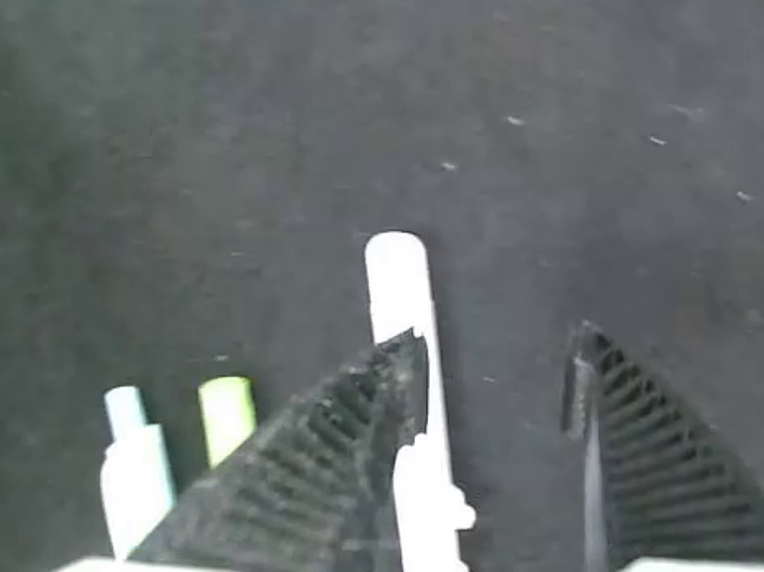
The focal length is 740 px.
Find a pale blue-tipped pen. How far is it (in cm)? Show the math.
Position in the image: (127, 444)
Opposite edges: (100, 477), (167, 464)
Size in the image = √((167 − 100)² + (477 − 464)²) = 68 px
Physical size ≈ 1.6 cm
Distance from the camera = focal length × physical size / size in the image = 740 × 1.6 / 68 = 17.4 cm
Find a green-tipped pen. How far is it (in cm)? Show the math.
Position in the image: (225, 413)
Opposite edges: (201, 424), (256, 416)
Size in the image = √((256 − 201)² + (424 − 416)²) = 56 px
Physical size ≈ 1.2 cm
Distance from the camera = focal length × physical size / size in the image = 740 × 1.2 / 56 = 15.9 cm
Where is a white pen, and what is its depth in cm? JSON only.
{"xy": [400, 289], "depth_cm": 16.4}
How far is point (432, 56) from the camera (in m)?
0.159
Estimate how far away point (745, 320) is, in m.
0.178
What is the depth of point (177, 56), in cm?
15.5
